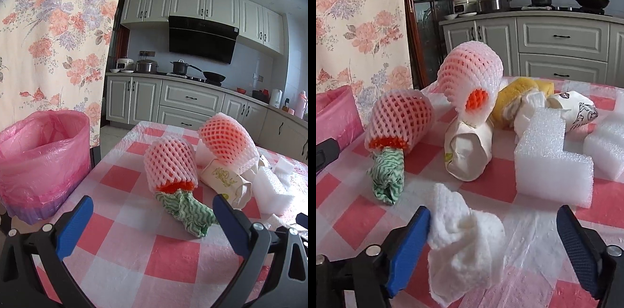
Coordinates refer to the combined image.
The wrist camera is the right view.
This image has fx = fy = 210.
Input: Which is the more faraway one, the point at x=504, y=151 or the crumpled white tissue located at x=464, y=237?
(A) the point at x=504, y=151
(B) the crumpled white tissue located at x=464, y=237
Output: A
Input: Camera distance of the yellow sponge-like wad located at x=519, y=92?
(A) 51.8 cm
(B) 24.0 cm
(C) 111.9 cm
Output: B
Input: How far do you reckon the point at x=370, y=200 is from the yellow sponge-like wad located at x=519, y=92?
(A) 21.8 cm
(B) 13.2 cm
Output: A
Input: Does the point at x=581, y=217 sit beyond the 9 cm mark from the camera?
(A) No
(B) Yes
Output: B
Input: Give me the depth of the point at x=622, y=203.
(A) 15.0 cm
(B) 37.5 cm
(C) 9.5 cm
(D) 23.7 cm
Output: A
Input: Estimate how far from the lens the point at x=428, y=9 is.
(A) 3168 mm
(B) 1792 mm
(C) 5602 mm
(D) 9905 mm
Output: B
